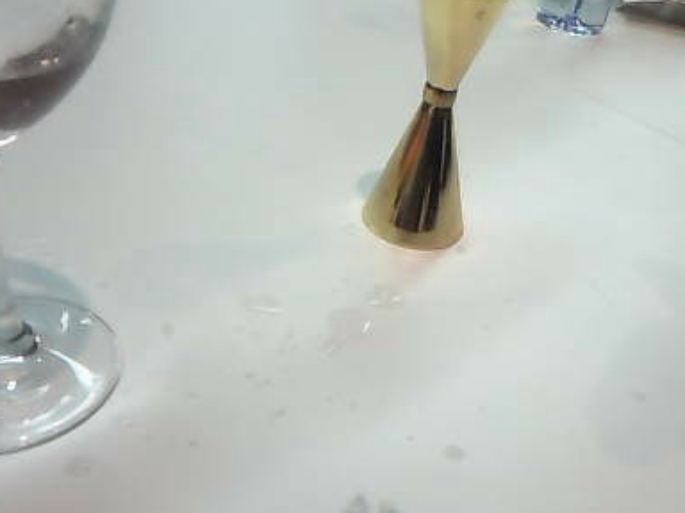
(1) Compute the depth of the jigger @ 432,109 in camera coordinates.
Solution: 14.5 in
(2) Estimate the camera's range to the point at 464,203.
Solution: 16.6 in
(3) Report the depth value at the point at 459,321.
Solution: 13.5 in
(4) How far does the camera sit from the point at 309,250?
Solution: 14.6 in
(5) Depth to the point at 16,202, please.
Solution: 14.7 in
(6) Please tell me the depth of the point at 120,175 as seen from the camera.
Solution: 15.8 in
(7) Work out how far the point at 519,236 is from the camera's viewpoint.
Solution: 15.9 in
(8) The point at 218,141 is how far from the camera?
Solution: 17.4 in
